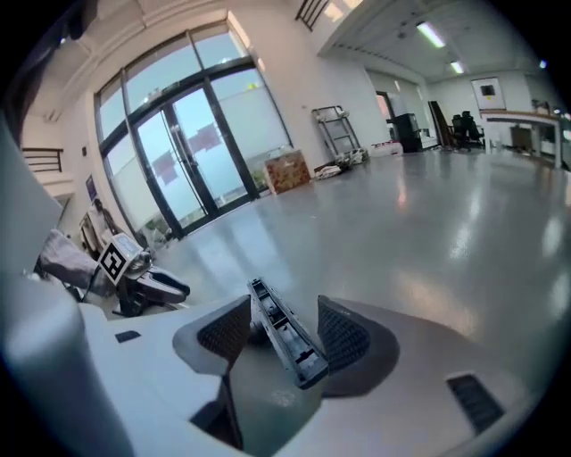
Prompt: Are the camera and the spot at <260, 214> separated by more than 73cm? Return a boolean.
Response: True

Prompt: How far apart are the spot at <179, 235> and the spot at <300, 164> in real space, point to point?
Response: 238.6cm.

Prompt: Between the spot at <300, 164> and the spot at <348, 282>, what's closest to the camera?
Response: The spot at <348, 282>.

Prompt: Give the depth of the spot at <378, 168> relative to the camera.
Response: 111.1cm.

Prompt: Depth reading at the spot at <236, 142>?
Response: 194.5cm.

